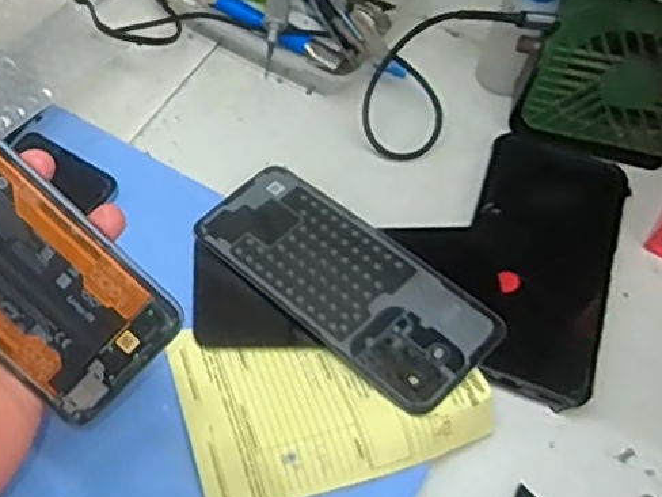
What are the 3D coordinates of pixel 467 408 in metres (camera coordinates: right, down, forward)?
(0.063, 0.080, 0.440)

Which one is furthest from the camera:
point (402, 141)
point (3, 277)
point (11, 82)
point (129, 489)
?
point (402, 141)

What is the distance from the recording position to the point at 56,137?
1.633 feet

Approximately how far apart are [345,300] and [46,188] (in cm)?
18.3

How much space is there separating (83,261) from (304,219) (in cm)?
16.8

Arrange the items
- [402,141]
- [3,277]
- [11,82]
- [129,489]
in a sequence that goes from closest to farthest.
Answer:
[3,277]
[129,489]
[11,82]
[402,141]

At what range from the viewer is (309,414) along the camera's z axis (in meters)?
0.428

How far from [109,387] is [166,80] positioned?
25.3 cm

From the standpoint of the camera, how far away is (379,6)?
56.7 cm

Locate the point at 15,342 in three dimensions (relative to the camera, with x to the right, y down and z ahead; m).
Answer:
(-0.148, 0.045, 0.357)

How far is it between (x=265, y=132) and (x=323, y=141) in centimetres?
3.8

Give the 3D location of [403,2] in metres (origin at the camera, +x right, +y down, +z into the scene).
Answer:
(0.044, -0.167, 0.567)

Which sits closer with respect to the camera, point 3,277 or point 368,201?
point 3,277

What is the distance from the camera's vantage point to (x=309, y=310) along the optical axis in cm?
45.6

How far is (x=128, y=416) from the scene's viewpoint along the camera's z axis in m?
0.421

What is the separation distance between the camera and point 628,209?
542mm

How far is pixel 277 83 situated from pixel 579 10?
18.5cm

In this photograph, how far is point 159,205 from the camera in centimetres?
48.4

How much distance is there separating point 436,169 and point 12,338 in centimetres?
28.9

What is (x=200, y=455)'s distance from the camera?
41.1cm

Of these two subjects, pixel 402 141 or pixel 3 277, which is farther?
pixel 402 141

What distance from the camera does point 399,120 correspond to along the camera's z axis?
1.807 feet

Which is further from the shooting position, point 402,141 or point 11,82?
point 402,141
